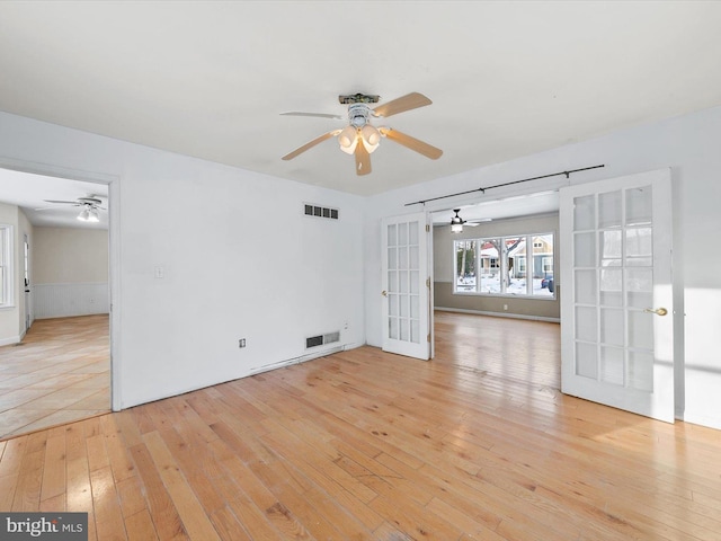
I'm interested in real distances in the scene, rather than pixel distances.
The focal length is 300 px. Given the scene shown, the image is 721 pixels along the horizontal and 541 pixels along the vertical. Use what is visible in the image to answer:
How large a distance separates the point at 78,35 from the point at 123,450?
2.65 m

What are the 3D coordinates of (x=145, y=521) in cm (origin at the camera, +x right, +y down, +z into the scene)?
(-113, 132, 158)

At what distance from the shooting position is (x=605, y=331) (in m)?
2.89

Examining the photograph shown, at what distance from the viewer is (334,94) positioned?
2121mm

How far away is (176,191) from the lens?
3.20m

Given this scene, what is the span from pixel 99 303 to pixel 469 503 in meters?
10.6

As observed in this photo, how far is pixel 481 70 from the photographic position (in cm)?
190

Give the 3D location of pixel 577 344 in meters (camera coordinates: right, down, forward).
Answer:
(2.22, 0.75, 3.07)

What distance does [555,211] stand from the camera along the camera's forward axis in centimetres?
687

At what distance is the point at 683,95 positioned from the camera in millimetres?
2225

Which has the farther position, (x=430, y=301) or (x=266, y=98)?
(x=430, y=301)

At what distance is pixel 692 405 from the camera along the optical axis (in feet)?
8.20

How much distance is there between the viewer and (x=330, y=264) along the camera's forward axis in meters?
4.65

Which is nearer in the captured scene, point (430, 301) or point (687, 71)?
point (687, 71)

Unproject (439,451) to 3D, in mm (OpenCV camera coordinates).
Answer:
(572, 1301, 2160)

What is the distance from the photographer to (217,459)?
209cm

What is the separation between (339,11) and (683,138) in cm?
304

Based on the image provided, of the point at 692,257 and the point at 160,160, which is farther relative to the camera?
the point at 160,160

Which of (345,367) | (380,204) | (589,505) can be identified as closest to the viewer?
(589,505)

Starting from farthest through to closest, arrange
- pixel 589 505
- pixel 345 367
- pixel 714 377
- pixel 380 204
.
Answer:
pixel 380 204 > pixel 345 367 > pixel 714 377 > pixel 589 505

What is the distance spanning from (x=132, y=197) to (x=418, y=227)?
11.2ft

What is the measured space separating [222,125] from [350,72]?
52.6 inches

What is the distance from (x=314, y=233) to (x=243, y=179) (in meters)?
1.21
